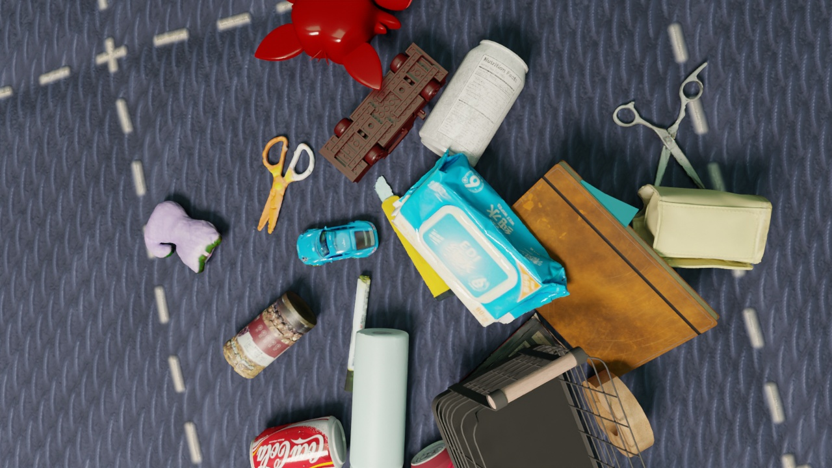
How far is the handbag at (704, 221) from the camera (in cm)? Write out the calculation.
Opposite edges: (642, 222), (768, 232)
Actual size across the line of sight ≈ 14.1 cm
Apparent size = √((768 - 642)² + (232 - 222)²) = 126 px
Focal length ≈ 600 px
Distance = focal length · actual size / apparent size = 600 · 14.1 / 126 = 67.1 cm
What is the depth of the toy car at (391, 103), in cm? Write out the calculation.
Opposite edges: (434, 59), (337, 170)
Actual size across the line of sight ≈ 17.8 cm
Apparent size = √((434 - 337)² + (170 - 59)²) = 147 px
Distance = focal length · actual size / apparent size = 600 · 17.8 / 147 = 72.7 cm
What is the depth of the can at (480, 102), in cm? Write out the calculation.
Opposite edges: (507, 48), (440, 156)
Actual size across the line of sight ≈ 15.1 cm
Apparent size = √((507 - 440)² + (156 - 48)²) = 127 px
Distance = focal length · actual size / apparent size = 600 · 15.1 / 127 = 71.3 cm
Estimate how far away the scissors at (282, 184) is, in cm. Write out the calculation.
Opposite edges: (277, 136), (271, 233)
Actual size across the line of sight ≈ 12.4 cm
Apparent size = √((277 - 271)² + (233 - 136)²) = 97 px
Distance = focal length · actual size / apparent size = 600 · 12.4 / 97 = 76.7 cm
